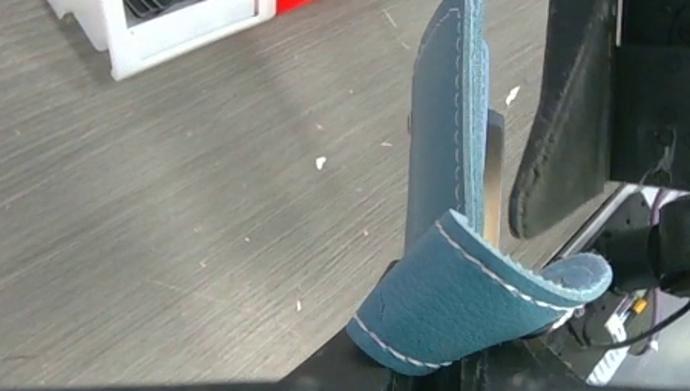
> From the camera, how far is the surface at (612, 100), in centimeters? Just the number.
22.1
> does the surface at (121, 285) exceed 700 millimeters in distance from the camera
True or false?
false
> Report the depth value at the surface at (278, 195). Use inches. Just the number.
18.8
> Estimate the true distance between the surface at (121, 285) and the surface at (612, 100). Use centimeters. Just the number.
30.5
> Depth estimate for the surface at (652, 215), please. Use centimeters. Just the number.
68.9
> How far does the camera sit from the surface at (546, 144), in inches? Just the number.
7.1
